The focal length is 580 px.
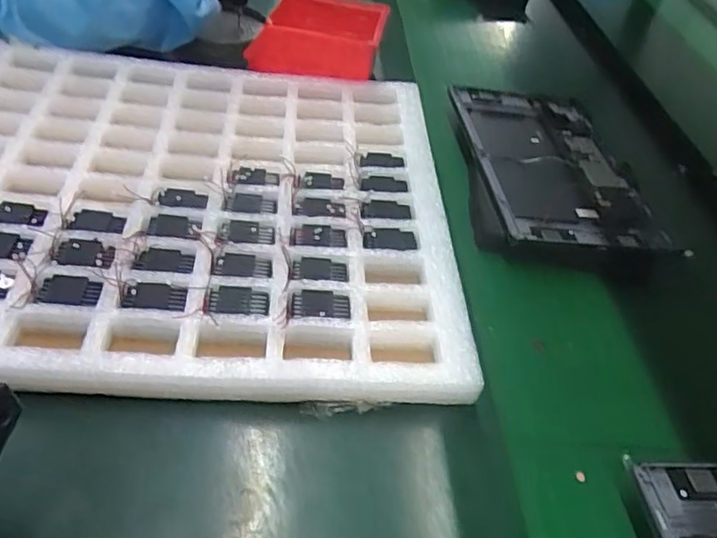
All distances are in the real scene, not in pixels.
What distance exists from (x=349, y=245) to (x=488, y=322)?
4.71 inches

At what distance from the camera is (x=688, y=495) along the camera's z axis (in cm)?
33.5

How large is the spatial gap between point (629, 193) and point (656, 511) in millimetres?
334

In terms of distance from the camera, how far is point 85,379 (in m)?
0.329

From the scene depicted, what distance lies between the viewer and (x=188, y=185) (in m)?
0.453

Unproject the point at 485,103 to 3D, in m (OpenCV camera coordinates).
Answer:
(0.144, -0.187, 0.655)

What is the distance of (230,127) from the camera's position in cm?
52.1

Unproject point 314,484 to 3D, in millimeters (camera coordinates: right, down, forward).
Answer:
(-25, 121, 324)

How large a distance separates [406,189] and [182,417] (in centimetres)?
25.7

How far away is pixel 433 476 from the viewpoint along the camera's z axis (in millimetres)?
336

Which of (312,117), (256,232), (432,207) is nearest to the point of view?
(256,232)

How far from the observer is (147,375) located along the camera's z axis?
0.328 m

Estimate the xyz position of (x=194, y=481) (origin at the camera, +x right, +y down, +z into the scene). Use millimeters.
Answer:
(-90, 117, 314)

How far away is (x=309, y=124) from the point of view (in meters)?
0.543

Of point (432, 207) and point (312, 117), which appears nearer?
point (432, 207)

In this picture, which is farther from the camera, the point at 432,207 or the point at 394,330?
the point at 432,207

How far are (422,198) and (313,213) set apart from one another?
93 mm

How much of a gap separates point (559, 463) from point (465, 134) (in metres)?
0.346

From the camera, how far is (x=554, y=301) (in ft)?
1.489

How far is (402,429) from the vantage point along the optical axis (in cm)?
35.4

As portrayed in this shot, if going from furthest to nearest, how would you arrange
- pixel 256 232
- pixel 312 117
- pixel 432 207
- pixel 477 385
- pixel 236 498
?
1. pixel 312 117
2. pixel 432 207
3. pixel 256 232
4. pixel 477 385
5. pixel 236 498

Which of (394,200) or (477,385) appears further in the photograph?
(394,200)

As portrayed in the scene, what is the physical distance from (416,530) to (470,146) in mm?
386
